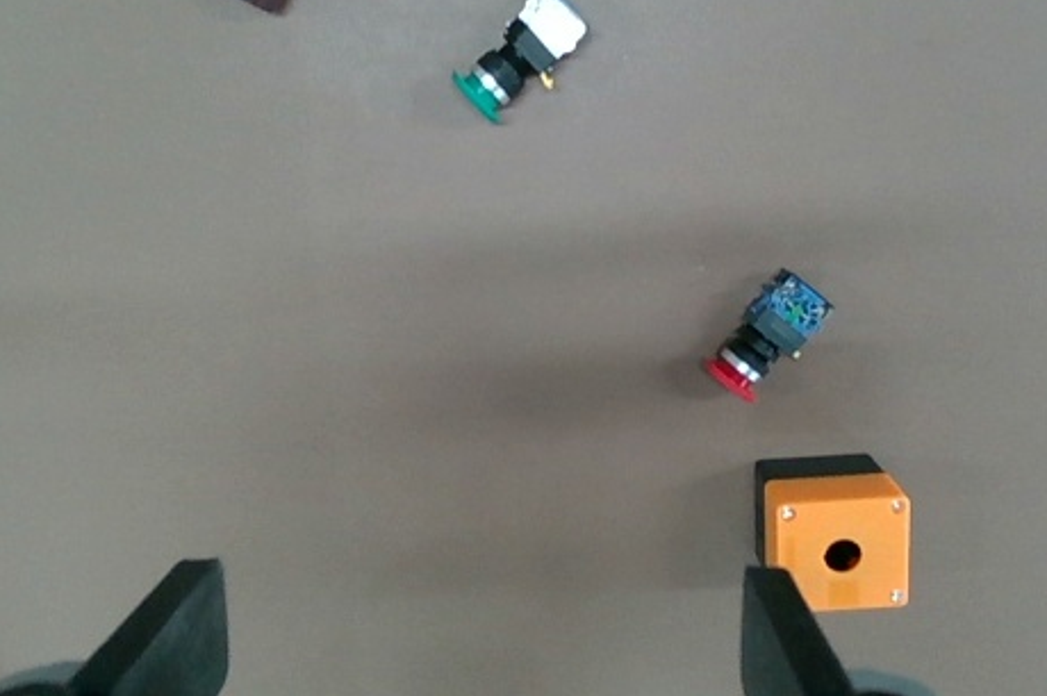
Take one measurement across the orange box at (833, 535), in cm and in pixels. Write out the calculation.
True size ≈ 8.9 cm
Edges: (833, 458), (833, 608)
Size in pixels = 608 - 458 = 150 px
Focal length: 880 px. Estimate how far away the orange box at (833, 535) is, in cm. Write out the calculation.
Distance from the camera = focal length * true size / size in pixels = 880 * 8.9 / 150 = 52.2 cm
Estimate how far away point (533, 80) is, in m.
0.521
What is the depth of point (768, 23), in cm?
51.3
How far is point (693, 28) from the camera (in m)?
0.514
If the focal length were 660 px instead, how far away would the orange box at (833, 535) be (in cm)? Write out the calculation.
Distance from the camera = focal length * true size / size in pixels = 660 * 8.9 / 150 = 39.2 cm
